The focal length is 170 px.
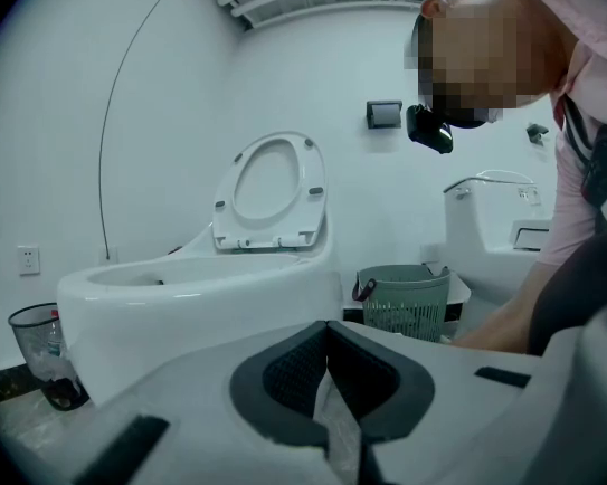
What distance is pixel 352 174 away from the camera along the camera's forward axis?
2.524ft

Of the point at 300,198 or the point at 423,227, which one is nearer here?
the point at 300,198

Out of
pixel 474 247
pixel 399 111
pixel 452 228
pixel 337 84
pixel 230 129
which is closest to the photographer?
pixel 474 247

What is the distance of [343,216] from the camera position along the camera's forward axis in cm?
78.7

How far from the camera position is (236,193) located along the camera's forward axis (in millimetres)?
533

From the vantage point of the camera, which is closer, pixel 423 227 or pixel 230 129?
pixel 423 227

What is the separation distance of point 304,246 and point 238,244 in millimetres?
192

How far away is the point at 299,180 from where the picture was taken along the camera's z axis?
454 mm

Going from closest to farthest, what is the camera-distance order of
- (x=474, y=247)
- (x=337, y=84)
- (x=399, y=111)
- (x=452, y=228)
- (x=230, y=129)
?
(x=474, y=247) → (x=452, y=228) → (x=399, y=111) → (x=337, y=84) → (x=230, y=129)

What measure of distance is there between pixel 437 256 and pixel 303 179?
0.69 meters

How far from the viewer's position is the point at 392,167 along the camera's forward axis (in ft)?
2.33

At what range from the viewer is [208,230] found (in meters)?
0.51

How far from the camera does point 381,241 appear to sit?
0.73m

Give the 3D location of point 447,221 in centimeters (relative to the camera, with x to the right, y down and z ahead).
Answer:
(52.1, -7.4, 48.1)

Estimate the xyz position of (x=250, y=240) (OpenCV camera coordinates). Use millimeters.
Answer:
(-148, -4, 470)

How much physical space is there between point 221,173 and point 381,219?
999 millimetres

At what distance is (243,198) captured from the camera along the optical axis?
53.3 cm

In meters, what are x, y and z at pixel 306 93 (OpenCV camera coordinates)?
(-0.004, -0.910, 0.825)

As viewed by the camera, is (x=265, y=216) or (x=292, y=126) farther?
(x=292, y=126)

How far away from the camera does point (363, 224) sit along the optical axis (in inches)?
29.87

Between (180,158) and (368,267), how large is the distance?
1.18 meters

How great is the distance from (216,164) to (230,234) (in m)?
0.82

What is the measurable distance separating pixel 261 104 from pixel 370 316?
133.1 centimetres
